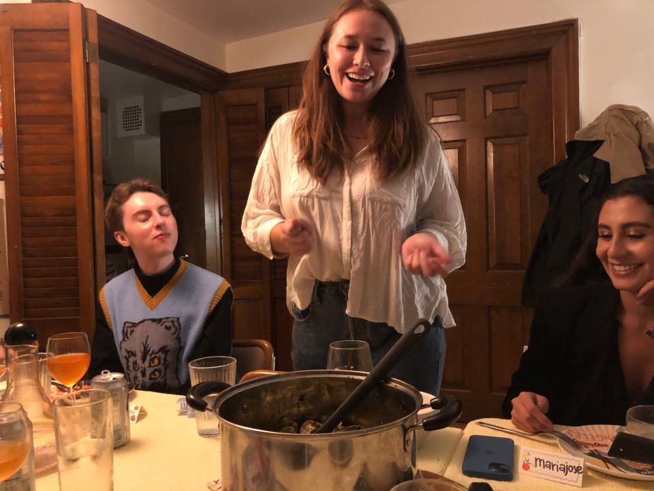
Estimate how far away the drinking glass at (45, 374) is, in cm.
114.1
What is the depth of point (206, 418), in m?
1.010
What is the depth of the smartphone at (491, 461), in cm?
79.5
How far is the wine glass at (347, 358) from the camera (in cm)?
85.4
